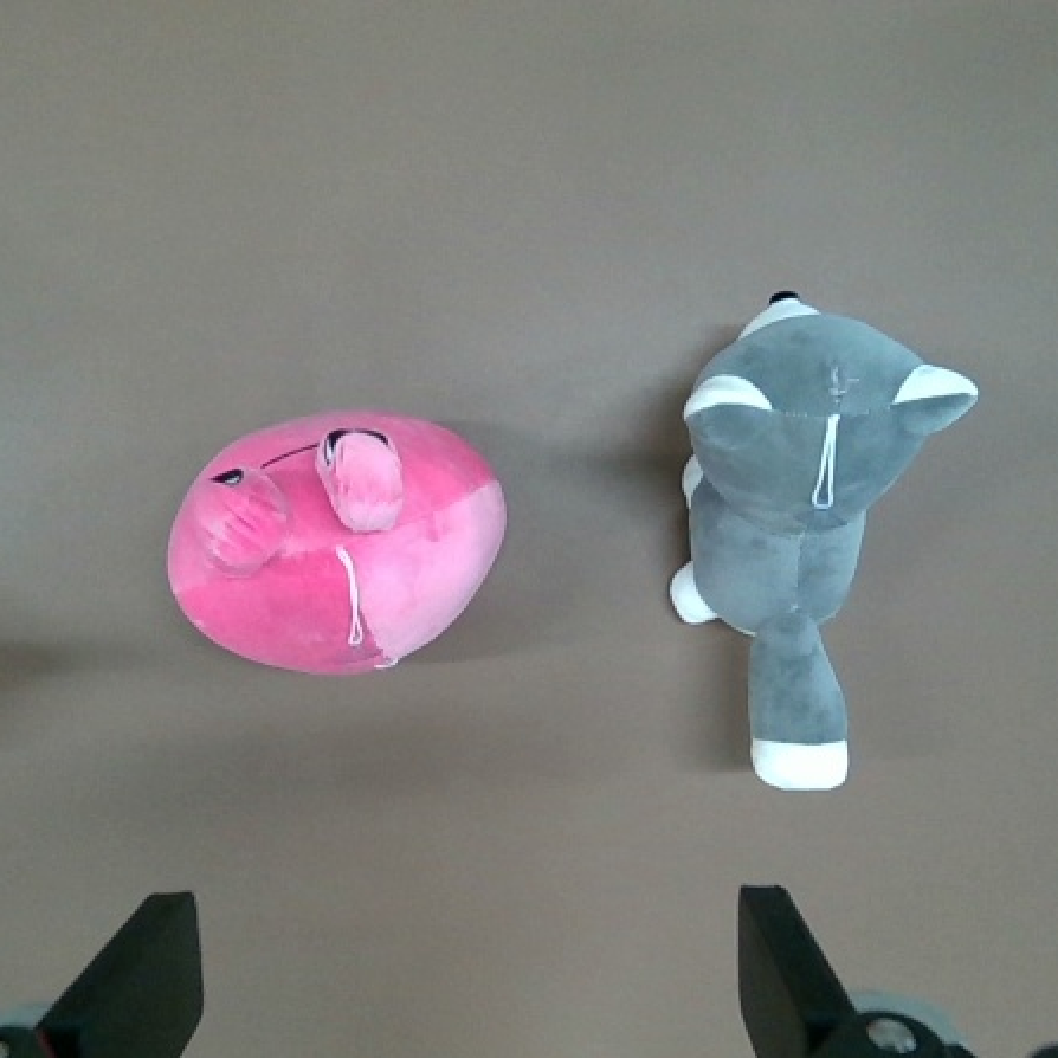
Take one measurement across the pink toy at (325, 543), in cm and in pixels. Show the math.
Physical size ≈ 17.7 cm
Endpoints: (169, 543), (500, 543)
Apparent size = 500 - 169 = 331 px
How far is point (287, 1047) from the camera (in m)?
0.64
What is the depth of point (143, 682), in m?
0.61
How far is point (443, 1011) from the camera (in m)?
0.64
